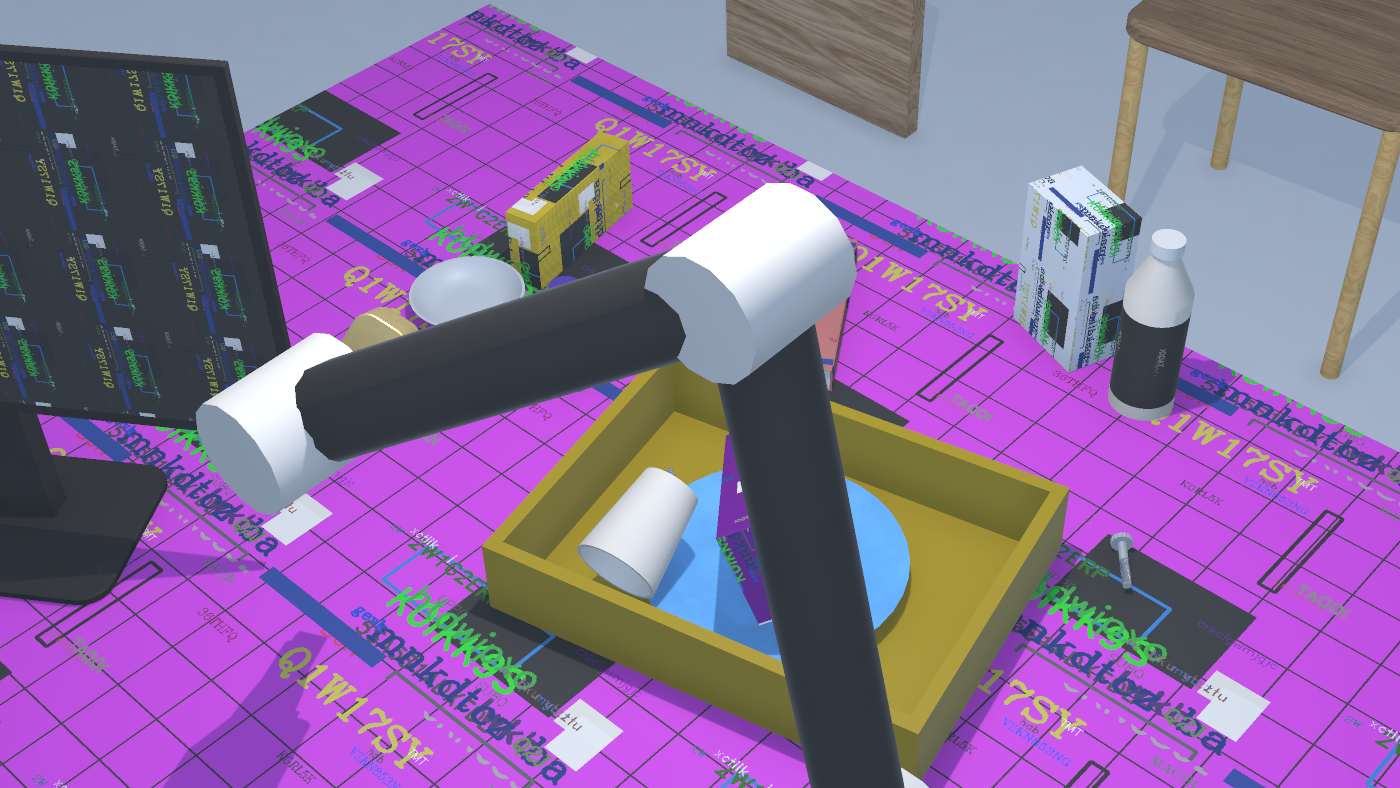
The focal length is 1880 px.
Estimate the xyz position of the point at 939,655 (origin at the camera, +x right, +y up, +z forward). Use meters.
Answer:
(0.199, -0.217, 1.556)

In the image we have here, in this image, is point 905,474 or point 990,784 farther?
point 905,474

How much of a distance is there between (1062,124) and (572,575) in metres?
1.984

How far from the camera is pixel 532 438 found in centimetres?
176.8

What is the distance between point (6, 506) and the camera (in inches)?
66.59

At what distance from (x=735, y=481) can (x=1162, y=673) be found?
0.384m

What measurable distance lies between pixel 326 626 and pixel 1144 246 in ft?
5.896

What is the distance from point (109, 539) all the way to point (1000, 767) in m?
0.802

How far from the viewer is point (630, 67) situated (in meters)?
3.441

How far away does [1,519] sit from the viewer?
1.690 metres

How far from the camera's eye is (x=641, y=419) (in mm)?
1728

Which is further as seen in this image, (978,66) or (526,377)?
(978,66)

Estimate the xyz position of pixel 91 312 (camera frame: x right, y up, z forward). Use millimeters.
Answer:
(-485, 65, 1496)

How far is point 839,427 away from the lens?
1.682 meters

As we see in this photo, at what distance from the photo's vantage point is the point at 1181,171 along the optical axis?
3157 mm

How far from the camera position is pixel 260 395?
1.153 metres

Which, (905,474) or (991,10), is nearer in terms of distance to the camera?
(905,474)
